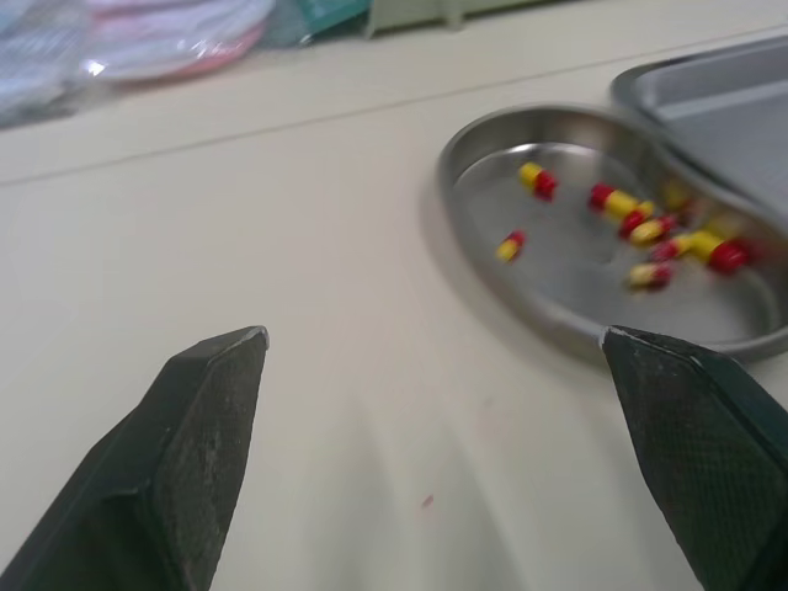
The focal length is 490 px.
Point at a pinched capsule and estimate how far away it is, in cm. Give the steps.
Pixel: (534, 177)
Opposite edges: (523, 165), (553, 195)
Apparent size = sqrt((553 - 523)**2 + (195 - 165)**2) = 42 px
True size ~ 2.1 cm
Distance from the camera = focal length * true size / apparent size = 490 * 2.1 / 42 = 24.5 cm
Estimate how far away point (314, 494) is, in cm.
13.8
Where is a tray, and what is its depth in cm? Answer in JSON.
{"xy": [564, 286], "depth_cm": 19.6}
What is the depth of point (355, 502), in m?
0.136
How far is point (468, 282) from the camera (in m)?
0.196
